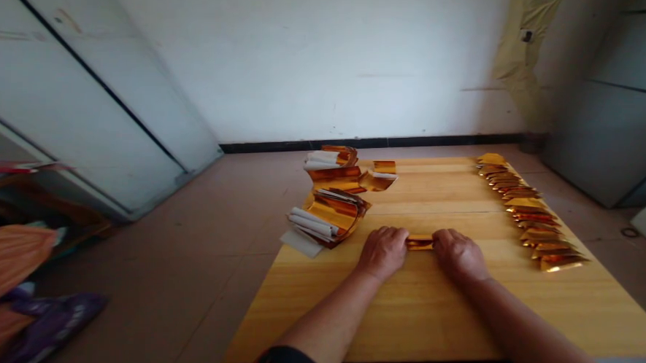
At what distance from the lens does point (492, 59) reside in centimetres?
105.0

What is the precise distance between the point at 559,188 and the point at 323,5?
1.949 metres

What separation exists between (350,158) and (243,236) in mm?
885

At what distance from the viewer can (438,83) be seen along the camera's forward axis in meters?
1.256

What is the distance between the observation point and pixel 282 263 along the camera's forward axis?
522 mm

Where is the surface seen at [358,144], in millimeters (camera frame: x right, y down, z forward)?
(280, -397, 1877)

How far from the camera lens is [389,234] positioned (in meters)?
0.429

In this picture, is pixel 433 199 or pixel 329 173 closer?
pixel 433 199

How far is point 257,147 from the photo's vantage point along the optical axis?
2156 mm

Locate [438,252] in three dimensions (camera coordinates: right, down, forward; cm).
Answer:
(20.2, 17.1, 39.7)

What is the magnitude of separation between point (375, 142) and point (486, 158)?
3.945 feet

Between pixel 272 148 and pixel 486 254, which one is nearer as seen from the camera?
pixel 486 254

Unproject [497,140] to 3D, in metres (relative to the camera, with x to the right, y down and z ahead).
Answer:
(1.380, -0.417, 1.515)

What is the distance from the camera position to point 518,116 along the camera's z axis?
4.118 ft

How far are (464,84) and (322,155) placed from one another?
1.250 meters

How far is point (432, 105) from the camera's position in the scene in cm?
135.5

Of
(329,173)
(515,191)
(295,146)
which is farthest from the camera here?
(295,146)

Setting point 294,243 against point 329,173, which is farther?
point 329,173

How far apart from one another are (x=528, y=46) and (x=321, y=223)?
165.1cm

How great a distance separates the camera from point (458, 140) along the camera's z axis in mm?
1626

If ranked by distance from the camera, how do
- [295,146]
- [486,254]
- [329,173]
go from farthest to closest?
[295,146], [329,173], [486,254]

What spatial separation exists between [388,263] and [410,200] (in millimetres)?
221

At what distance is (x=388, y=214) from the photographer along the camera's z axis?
548 millimetres
